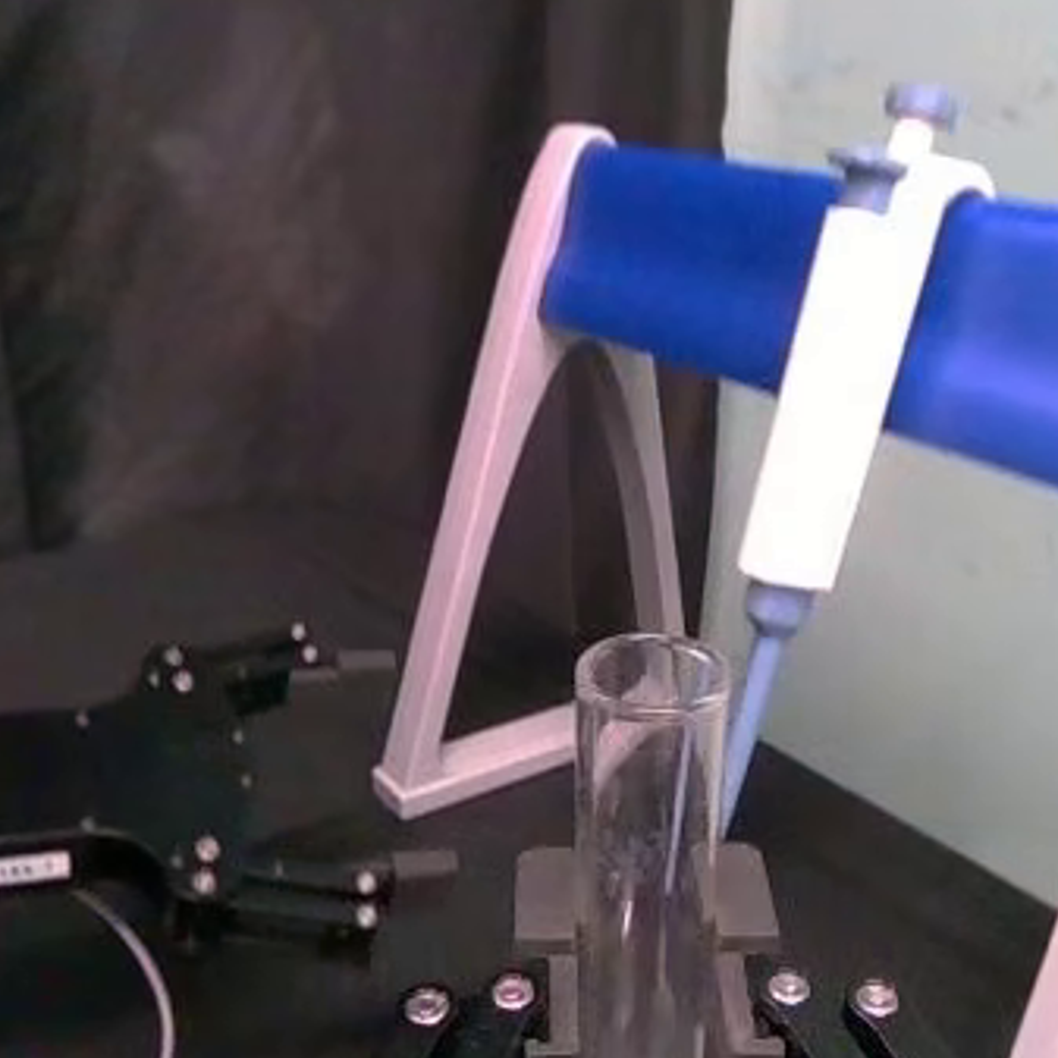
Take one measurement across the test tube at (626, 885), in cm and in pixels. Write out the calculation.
Real size ≈ 1.5 cm
Opposite edges: (579, 885), (711, 885)
Size in pixels = 711 − 579 = 132 px
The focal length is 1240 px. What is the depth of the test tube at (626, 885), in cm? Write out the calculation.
Depth = focal length × real size ÷ size in pixels = 1240 × 1.5 ÷ 132 = 14.1 cm
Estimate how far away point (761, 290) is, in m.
0.388
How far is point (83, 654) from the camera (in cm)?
62.7
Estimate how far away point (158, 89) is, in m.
0.687
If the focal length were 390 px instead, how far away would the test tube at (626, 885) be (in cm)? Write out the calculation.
Depth = focal length × real size ÷ size in pixels = 390 × 1.5 ÷ 132 = 4.4 cm
